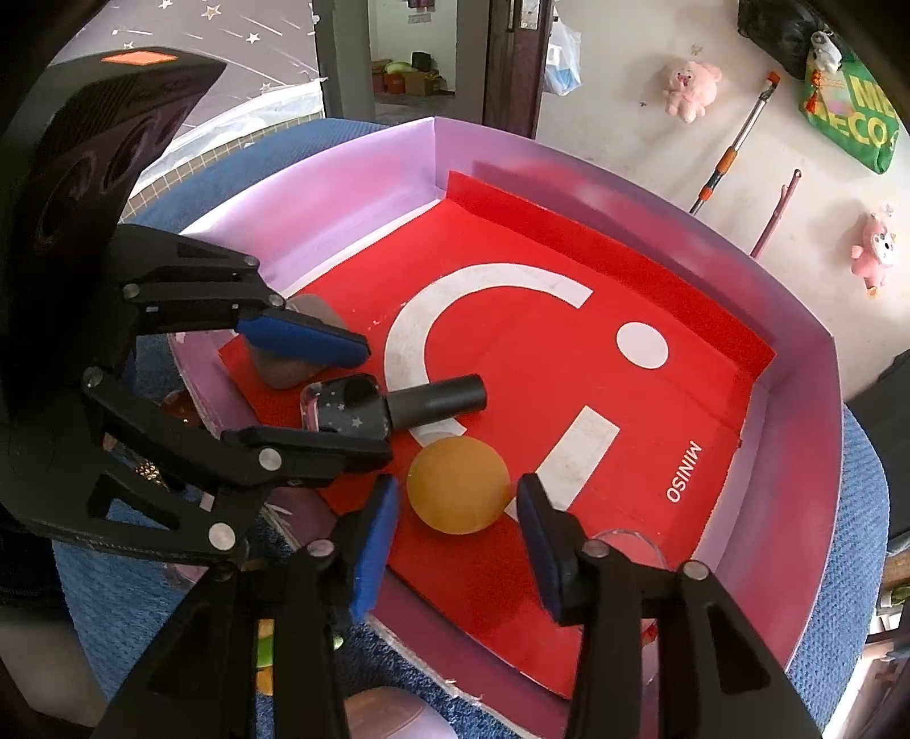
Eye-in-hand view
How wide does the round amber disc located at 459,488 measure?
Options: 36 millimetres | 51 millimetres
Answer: 36 millimetres
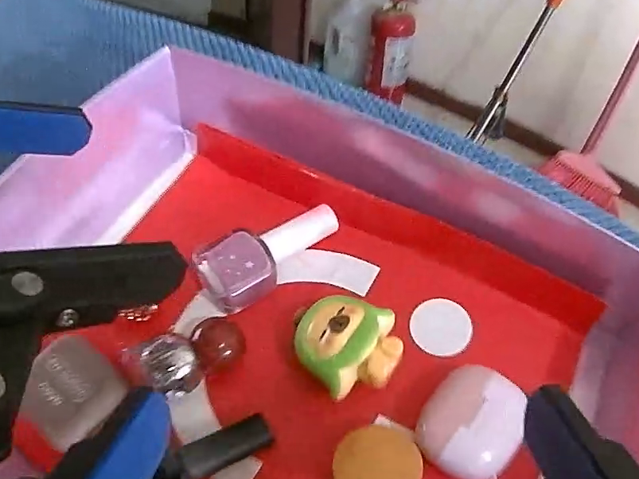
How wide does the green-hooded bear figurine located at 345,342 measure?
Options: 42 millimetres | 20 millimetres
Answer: 42 millimetres
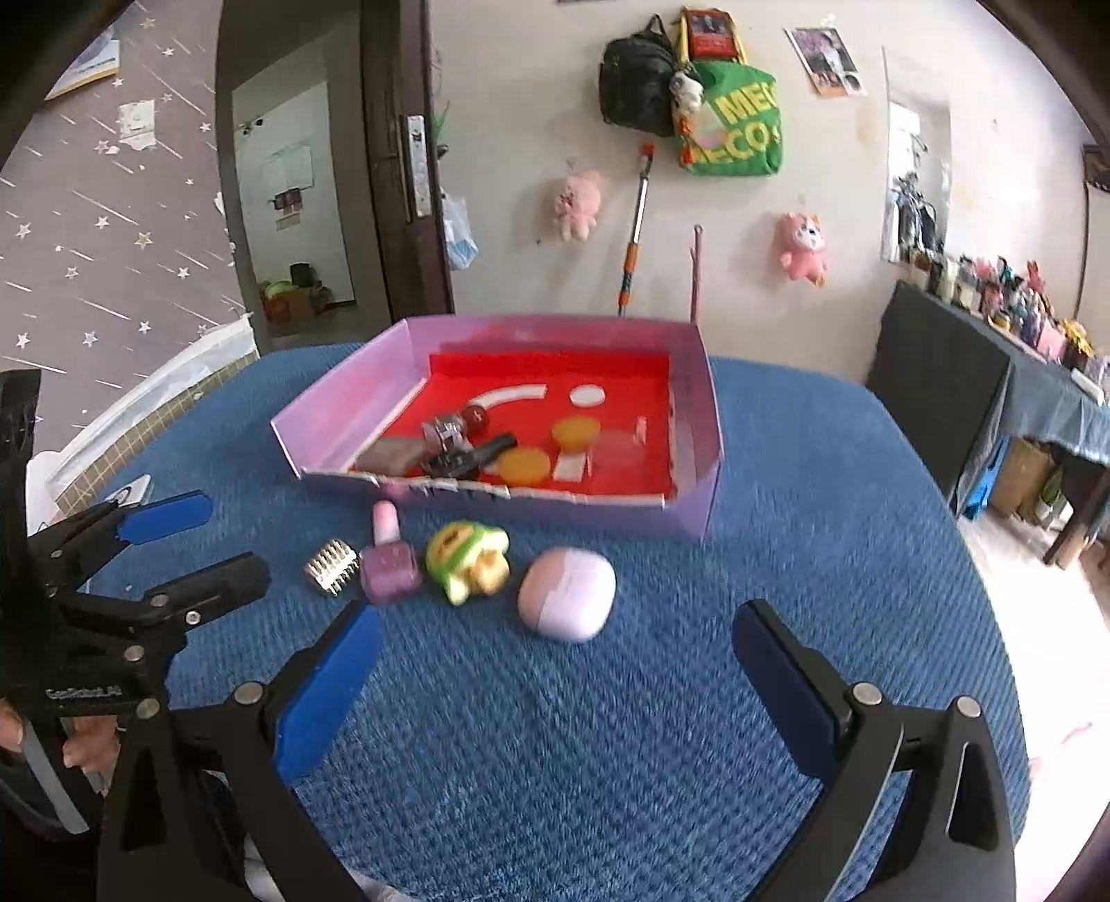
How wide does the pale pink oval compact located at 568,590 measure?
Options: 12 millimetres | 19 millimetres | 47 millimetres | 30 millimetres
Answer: 47 millimetres
